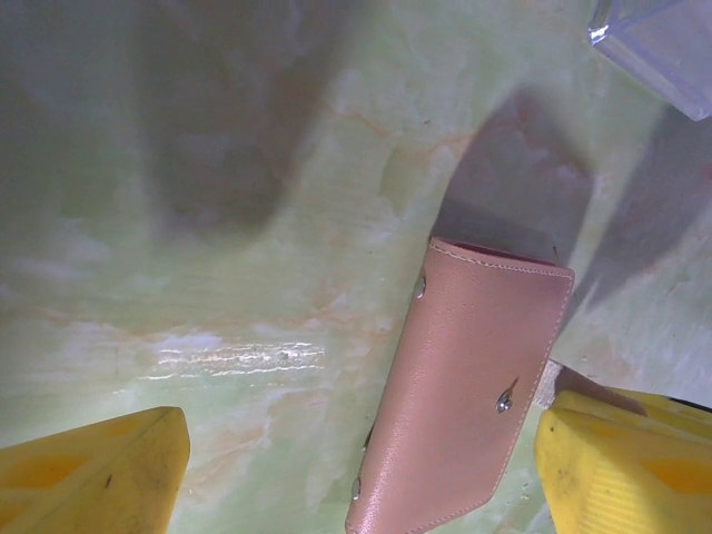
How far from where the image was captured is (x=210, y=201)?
104 mm

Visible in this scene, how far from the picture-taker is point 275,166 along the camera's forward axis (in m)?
0.110

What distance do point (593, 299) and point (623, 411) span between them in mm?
66

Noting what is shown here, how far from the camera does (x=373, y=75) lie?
11.7cm

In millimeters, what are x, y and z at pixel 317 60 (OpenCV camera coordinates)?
(-9, -51, 107)

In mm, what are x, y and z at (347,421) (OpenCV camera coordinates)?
(-3, 52, 148)

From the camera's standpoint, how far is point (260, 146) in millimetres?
106

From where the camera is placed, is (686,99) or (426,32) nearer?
(426,32)

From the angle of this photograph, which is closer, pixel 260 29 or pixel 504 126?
pixel 260 29

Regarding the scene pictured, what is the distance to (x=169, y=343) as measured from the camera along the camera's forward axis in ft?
0.355

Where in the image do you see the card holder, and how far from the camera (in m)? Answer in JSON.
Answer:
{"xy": [462, 379], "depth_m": 0.143}

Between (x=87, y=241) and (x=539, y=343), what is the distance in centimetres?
14.9

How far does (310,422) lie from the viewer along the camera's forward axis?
0.140 meters

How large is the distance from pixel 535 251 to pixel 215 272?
0.128 metres

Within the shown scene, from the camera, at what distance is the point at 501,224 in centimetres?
16.1

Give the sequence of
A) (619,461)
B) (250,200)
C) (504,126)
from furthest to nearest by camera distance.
(504,126) > (250,200) > (619,461)

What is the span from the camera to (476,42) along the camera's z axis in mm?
132

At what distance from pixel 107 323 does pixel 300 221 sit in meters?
0.052
